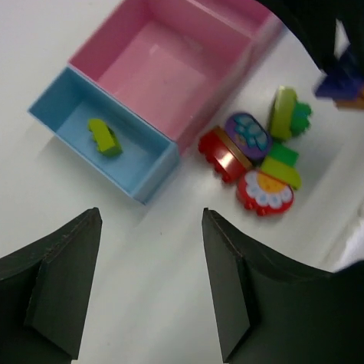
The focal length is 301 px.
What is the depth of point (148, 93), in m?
0.406
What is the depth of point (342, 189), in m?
0.353
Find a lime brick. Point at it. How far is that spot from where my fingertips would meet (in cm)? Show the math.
Where the fingertips would meet: pixel (150, 217), depth ≈ 14.9 cm
Lime brick: pixel (103, 138), depth ≈ 36.3 cm
Forward = object depth - fingertip depth = 36.3 - 14.9 = 21.4 cm
Right of the fingertips ≈ -6.6 cm
Down from the fingertips ≈ -6.9 cm
Straight-line distance = √(forward² + right² + down²) = √(21.4² + (-6.6)² + (-6.9)²) = 23.4 cm
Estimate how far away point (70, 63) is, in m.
0.354
